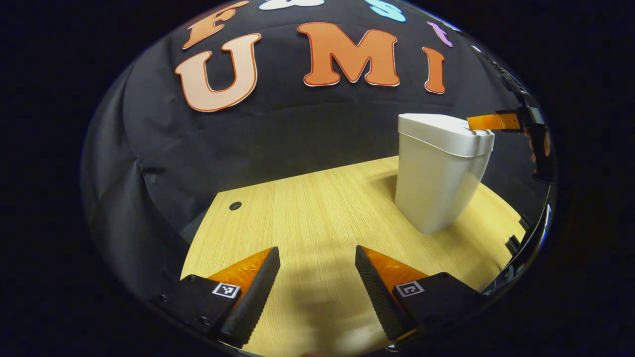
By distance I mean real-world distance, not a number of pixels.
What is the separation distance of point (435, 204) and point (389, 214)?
14.7 cm

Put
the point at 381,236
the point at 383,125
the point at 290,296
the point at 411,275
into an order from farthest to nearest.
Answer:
the point at 383,125 > the point at 381,236 > the point at 290,296 > the point at 411,275

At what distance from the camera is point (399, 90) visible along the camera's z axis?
440mm

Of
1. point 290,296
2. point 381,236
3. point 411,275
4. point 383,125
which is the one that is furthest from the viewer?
point 383,125

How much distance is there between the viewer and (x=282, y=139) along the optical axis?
1.661 ft

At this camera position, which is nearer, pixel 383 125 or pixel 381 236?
pixel 381 236

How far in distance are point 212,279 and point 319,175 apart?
0.549 meters

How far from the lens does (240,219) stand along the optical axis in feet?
1.505

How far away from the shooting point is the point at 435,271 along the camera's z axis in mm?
220

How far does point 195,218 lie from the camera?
50.8cm

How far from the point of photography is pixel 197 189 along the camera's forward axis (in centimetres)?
50.7

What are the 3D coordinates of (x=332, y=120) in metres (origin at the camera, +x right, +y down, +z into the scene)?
(0.051, -0.232, 0.493)

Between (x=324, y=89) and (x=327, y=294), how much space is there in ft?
1.963

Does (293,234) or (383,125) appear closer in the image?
(293,234)

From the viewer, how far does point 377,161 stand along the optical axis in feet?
2.052

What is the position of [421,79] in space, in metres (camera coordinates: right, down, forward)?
(0.420, -0.469, 0.402)

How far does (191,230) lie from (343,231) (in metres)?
0.598

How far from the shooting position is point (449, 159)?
7.70 inches

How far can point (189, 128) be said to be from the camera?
38.9 cm

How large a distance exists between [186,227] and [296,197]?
50.0 cm

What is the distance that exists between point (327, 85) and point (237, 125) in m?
0.321

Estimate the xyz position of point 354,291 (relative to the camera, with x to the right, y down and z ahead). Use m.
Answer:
(0.070, 0.231, 0.223)

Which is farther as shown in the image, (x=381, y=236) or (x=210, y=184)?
(x=210, y=184)
